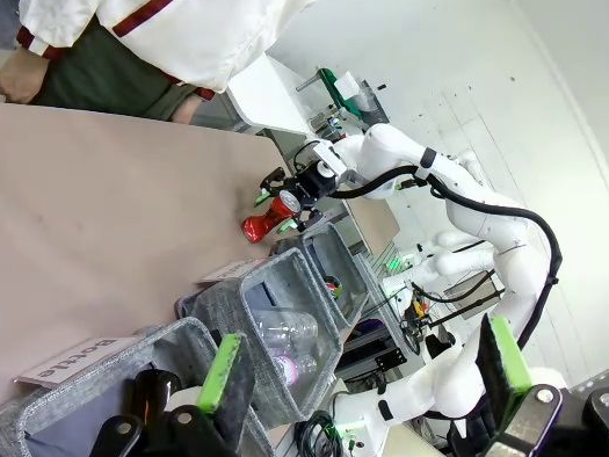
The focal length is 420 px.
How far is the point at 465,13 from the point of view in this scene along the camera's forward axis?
3.246m

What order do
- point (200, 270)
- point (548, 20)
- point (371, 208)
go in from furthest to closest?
point (548, 20) > point (371, 208) > point (200, 270)

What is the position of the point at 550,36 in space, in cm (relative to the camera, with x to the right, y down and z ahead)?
(216.6, -166.2, 297.2)

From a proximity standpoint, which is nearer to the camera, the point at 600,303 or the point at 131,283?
the point at 131,283

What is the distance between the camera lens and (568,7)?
8.712 feet

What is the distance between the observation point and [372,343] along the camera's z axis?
2.247m

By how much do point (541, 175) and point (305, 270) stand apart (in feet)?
10.290

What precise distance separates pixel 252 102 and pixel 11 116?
0.908 m

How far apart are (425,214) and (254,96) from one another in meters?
2.345

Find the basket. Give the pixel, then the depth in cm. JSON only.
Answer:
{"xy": [94, 401], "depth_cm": 37.4}

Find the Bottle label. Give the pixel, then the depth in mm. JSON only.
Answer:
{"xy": [82, 360], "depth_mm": 348}

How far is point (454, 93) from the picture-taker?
337.8cm

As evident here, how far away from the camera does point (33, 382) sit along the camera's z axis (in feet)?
1.012

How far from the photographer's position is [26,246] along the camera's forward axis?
0.389m

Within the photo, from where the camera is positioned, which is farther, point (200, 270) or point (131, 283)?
point (200, 270)

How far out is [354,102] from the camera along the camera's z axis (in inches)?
93.88

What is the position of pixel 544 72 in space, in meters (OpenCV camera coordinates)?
(2.089, -1.336, 3.059)

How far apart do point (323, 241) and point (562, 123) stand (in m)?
3.027

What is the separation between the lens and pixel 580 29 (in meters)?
2.659
